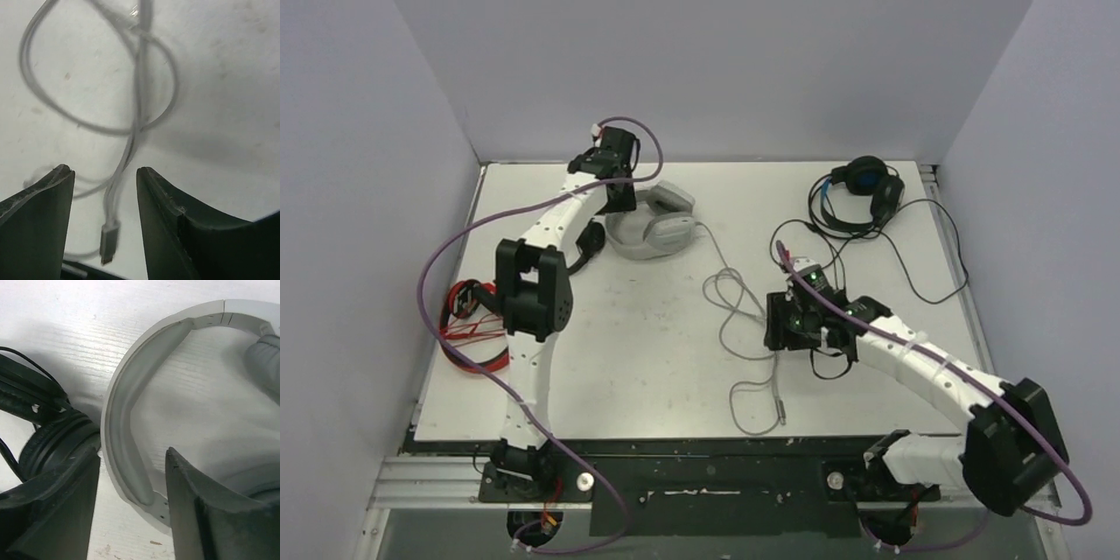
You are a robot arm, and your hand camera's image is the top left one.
### How far are the fingers' ends from the plug at (x=108, y=240)? A rough figure will do.
14 cm

